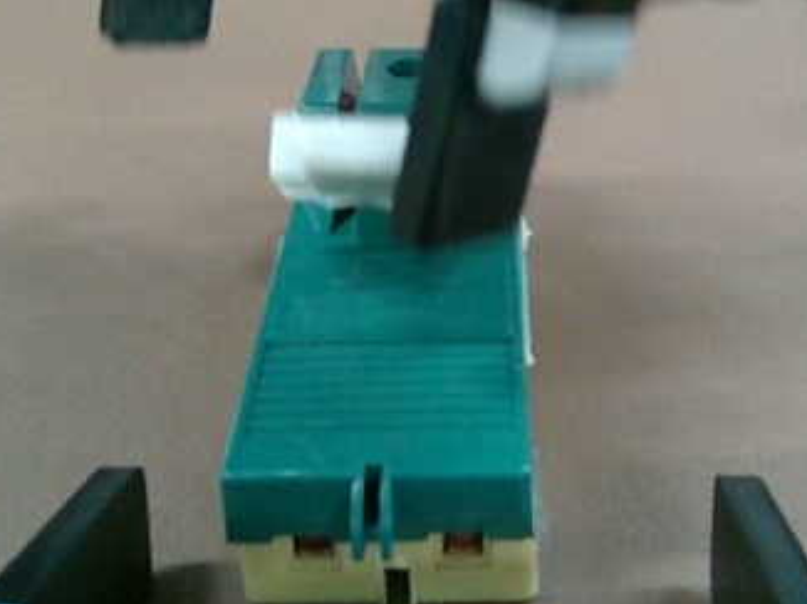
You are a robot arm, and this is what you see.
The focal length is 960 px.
Question: how far should the hand go to the side and up or down to be in front of the load switch
(in metres) No need to be exact.
Answer: 0.00 m left, 0.03 m up

